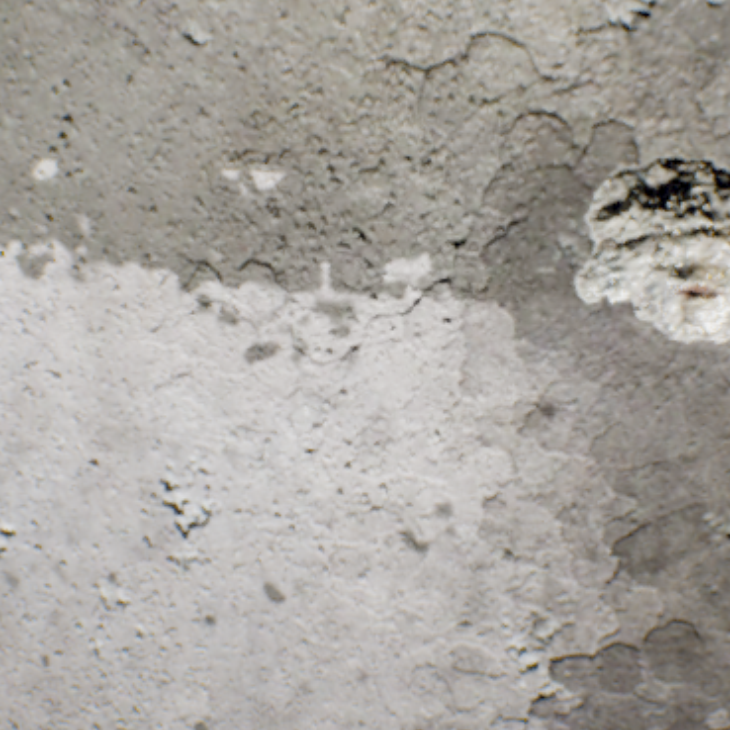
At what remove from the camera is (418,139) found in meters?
0.59

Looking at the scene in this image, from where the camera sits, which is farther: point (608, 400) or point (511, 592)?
point (511, 592)

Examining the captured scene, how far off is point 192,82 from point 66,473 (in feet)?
1.47

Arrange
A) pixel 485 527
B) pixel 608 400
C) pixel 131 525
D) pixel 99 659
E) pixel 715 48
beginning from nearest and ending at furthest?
pixel 715 48 < pixel 608 400 < pixel 485 527 < pixel 131 525 < pixel 99 659

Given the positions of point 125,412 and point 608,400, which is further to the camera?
point 125,412

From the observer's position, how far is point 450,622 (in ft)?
2.39

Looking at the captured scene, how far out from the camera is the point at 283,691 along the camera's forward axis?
779 millimetres

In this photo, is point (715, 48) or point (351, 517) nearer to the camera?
point (715, 48)

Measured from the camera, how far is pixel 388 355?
66cm

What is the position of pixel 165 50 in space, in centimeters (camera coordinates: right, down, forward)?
(-19, -31, 60)

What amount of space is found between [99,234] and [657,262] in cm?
57

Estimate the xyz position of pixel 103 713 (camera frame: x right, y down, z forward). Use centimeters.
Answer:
(-31, 41, 82)

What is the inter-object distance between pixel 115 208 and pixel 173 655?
51 cm

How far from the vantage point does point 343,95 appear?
1.94 feet

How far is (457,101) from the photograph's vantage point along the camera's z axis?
579mm

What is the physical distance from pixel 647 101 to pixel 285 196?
36 centimetres

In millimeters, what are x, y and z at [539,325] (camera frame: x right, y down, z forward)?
(178, -42, 628)

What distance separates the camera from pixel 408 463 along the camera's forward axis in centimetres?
69

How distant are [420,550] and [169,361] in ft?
1.12

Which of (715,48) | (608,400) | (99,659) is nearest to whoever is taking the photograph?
(715,48)

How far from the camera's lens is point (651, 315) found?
2.00ft

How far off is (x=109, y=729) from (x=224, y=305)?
1.77 ft

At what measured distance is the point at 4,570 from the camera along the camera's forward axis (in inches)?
31.0
